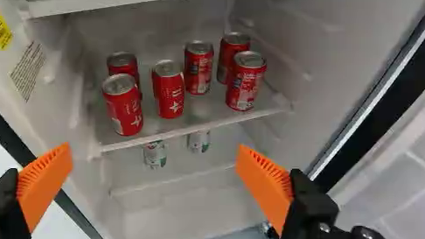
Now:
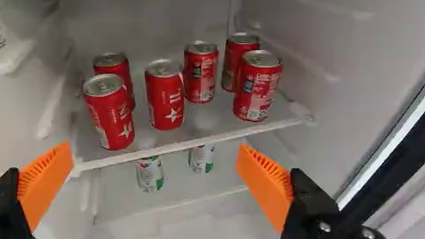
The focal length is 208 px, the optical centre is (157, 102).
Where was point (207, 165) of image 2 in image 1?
[203, 145]
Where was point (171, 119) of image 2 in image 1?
[174, 110]
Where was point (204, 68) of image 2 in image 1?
[201, 66]
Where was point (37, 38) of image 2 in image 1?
[61, 47]
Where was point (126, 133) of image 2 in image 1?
[137, 122]
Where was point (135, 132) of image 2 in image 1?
[144, 120]
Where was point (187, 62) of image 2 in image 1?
[187, 61]
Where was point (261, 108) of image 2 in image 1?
[248, 100]
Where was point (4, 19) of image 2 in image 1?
[42, 37]
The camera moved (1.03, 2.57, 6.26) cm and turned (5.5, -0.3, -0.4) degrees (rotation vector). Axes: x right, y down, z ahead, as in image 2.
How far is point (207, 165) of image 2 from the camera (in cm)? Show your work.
Same point in image 1: (203, 145)
Lens distortion: small
Corrected for the turn = (203, 145) rotated by (-5.5, 0.3, 0.4) degrees = (205, 167)
Disparity in x = 205 - 207 = -2 px, too small to triangulate
Depth ~ 45.3 cm
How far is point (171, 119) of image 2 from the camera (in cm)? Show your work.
Same point in image 1: (174, 110)
Lens distortion: small
Corrected for the turn = (174, 110) rotated by (-5.5, 0.3, 0.4) degrees = (175, 130)
Disparity in y = 130 - 119 = 11 px
Pixels from centre = 130 - 102 = 28 px
Depth = (focal length * move down - pixels from centre * move ahead) / disparity = (208 * 2.57 - 28 * 6.26) / 11 = (534.56 - 175.28) / 11 = 359.28 / 11 = 32.7 cm
